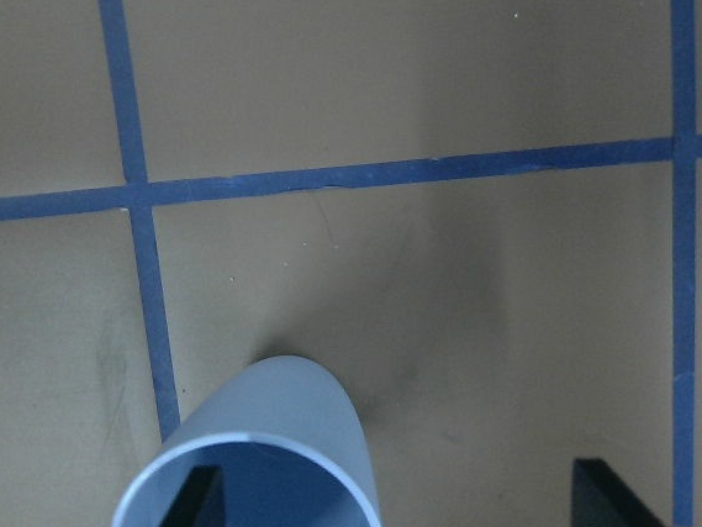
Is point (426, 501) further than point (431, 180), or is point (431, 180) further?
point (426, 501)

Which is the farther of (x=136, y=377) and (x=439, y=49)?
(x=136, y=377)

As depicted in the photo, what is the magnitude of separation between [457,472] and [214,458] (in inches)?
4.35

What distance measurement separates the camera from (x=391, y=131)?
24.2 cm

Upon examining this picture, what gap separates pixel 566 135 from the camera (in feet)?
0.791

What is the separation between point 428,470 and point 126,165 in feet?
0.628

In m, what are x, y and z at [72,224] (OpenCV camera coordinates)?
(-0.121, -0.017, 0.249)

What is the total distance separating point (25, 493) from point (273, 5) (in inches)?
9.77

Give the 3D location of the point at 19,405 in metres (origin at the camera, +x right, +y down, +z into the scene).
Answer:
(-0.152, 0.065, 0.262)

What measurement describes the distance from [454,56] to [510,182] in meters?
0.057

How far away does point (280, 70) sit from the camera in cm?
23.8

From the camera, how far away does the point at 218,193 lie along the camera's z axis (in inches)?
9.70

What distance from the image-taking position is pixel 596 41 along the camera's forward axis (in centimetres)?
23.5

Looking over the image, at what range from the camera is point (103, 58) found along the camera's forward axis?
238 mm

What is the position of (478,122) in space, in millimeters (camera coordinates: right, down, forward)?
(53, -59, 241)

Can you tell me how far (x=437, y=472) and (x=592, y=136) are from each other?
0.538 feet

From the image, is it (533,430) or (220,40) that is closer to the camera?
(220,40)

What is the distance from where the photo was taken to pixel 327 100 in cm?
24.0

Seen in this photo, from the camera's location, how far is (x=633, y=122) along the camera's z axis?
240 mm

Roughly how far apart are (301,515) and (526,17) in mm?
222

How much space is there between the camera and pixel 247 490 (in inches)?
9.43
